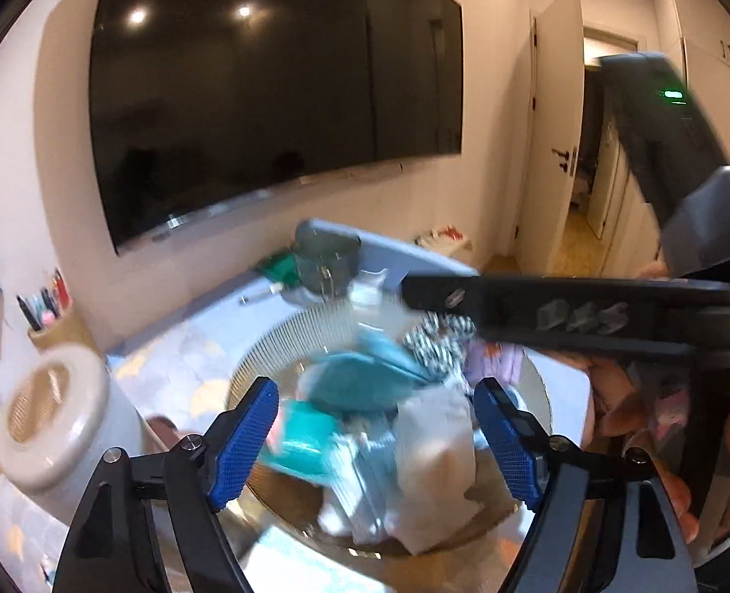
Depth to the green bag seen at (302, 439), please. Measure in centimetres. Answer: About 18.0 centimetres from the camera.
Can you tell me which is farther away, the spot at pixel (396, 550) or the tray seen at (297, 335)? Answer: It's the tray seen at (297, 335).
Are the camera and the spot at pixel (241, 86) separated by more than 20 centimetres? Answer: yes
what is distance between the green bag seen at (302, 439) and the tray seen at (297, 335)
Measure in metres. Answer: I'd say 0.139 metres.
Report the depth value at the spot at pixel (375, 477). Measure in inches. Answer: 6.5 inches or so.
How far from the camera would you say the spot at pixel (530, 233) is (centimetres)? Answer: The camera is 185.3 centimetres from the spot at pixel (530, 233).
